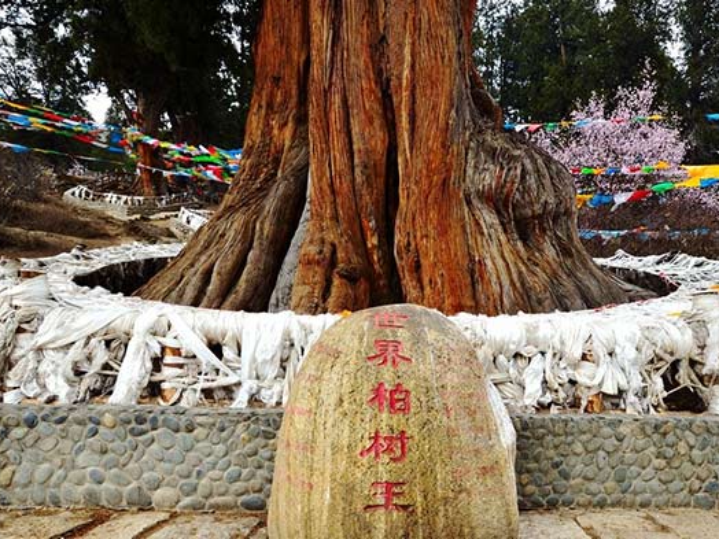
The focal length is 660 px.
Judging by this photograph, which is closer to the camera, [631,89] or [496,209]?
[496,209]

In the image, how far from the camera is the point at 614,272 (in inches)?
255

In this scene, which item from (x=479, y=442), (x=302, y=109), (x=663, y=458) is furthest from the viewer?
(x=302, y=109)

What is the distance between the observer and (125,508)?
291 cm

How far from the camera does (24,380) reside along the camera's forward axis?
3.19 meters

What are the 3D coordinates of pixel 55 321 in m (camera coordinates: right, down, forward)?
(-1.53, 0.26, 3.38)

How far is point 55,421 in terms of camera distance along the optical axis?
298 cm

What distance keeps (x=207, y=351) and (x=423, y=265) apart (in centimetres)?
148

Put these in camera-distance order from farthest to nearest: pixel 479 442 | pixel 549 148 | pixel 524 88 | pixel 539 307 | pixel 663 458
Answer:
pixel 524 88, pixel 549 148, pixel 539 307, pixel 663 458, pixel 479 442

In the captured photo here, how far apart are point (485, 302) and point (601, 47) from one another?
768 inches

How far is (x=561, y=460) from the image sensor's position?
9.40ft

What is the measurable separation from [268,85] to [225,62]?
323 cm

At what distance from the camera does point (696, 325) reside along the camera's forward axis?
3.22m

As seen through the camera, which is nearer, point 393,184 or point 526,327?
point 526,327

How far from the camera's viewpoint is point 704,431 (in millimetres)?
2819

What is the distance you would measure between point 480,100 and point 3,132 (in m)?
29.2

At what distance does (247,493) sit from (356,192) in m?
2.16

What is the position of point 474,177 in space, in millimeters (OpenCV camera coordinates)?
(773, -619, 4384)

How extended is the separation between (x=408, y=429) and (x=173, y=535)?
115cm

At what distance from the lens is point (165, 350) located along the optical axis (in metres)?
3.24

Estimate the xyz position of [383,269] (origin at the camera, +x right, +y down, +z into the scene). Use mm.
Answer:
(164, 0, 4431)

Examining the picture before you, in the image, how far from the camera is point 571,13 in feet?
77.2
